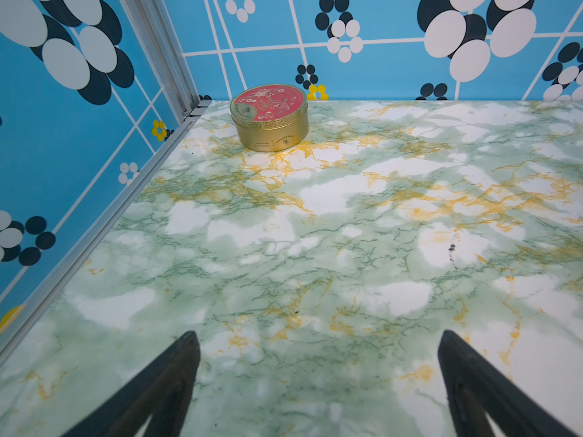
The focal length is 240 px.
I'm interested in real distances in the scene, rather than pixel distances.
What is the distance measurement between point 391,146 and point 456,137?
83 millimetres

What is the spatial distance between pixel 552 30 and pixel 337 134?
1.090 feet

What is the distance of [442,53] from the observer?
336 mm

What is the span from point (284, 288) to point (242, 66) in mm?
368

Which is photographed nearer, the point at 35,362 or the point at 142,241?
the point at 35,362

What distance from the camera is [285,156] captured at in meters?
0.302

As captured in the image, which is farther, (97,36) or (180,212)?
(97,36)

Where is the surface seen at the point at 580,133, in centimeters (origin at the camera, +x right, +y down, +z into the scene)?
(35.6, -9.6, 25.8)

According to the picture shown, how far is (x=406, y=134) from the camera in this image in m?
0.299

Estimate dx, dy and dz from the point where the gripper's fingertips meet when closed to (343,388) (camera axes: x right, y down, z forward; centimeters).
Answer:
(2.3, 5.1, 5.5)

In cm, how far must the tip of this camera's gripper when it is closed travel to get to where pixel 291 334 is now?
8.5

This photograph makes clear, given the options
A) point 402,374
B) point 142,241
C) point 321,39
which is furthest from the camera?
point 321,39

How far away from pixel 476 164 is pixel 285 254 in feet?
0.752

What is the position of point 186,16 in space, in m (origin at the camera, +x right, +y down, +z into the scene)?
(-0.159, -0.288, 0.373)

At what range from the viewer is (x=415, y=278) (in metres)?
0.185

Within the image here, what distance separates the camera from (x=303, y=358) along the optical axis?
6.52 inches

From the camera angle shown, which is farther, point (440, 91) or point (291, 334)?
point (440, 91)

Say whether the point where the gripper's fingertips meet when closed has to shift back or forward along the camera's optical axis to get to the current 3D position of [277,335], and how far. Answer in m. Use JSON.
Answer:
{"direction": "forward", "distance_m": 0.080}

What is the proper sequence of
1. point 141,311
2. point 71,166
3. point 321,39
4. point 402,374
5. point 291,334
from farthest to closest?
1. point 321,39
2. point 71,166
3. point 141,311
4. point 291,334
5. point 402,374

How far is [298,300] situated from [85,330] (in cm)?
15.6

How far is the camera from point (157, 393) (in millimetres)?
85

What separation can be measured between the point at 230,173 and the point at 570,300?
0.318 metres

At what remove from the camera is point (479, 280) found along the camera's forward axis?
0.176 m

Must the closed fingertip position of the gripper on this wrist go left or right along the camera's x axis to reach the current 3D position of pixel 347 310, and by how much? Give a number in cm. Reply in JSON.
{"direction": "right", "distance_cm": 3.2}

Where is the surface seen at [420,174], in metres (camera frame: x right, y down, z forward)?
(0.142, -0.045, 0.252)

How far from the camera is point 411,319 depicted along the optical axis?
0.552 ft

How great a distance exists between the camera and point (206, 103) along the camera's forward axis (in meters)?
0.452
